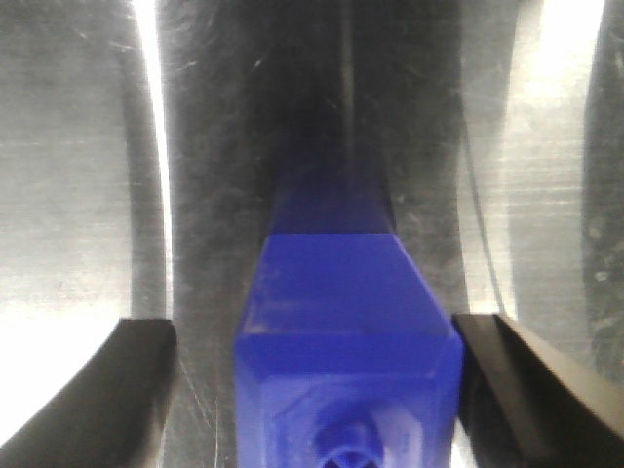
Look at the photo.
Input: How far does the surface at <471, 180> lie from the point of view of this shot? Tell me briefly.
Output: Estimated at 15.6 cm.
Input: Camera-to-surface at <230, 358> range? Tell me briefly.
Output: Depth: 17.1 cm.
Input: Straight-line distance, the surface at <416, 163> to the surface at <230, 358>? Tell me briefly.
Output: Around 9.4 cm, point to point.
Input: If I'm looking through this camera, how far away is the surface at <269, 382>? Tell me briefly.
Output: The surface at <269, 382> sits about 8.9 cm away.
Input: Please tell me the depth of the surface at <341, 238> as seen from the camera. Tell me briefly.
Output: That's 15.5 cm.
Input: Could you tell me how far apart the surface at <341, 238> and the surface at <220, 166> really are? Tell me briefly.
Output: Approximately 4.5 cm.
